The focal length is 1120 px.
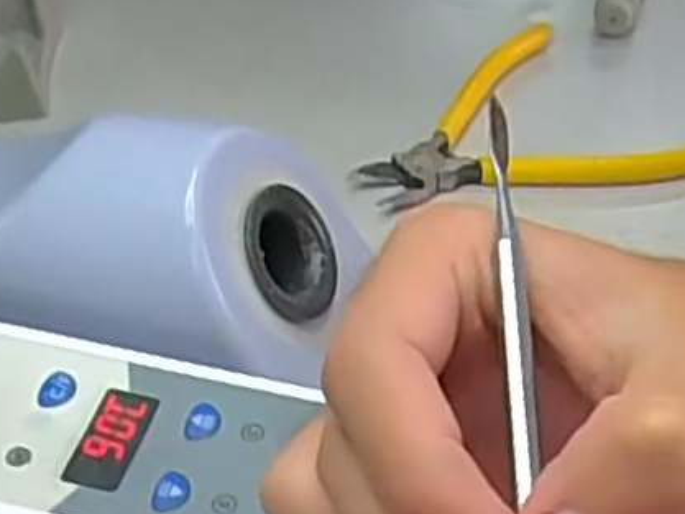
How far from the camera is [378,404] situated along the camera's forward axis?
6.94 inches

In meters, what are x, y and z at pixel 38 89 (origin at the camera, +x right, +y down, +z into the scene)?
(-0.138, -0.075, 0.517)

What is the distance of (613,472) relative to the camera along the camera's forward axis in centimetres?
16.2

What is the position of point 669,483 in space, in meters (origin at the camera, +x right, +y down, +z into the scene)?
(0.047, 0.033, 0.160)

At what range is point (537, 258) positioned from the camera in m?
0.210

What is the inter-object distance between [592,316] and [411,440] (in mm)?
50

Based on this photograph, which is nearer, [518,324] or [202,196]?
[518,324]

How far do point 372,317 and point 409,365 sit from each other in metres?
0.012

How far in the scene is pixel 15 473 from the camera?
257mm

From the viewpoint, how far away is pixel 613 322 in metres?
0.201

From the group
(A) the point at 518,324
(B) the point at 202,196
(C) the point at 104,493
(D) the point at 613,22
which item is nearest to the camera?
(A) the point at 518,324

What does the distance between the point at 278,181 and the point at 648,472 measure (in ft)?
0.614

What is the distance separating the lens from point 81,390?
0.914ft

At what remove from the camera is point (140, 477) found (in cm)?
25.7

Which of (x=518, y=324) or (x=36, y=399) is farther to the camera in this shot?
(x=36, y=399)

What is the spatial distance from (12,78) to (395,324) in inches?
14.67

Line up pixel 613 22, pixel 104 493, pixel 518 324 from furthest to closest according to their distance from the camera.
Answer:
pixel 613 22, pixel 104 493, pixel 518 324

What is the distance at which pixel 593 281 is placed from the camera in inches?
8.20

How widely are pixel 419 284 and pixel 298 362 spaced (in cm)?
11.4

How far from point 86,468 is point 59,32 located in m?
0.384

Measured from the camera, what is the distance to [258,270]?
0.308 metres

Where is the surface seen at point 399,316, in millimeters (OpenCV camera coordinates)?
(10, 10, 190)
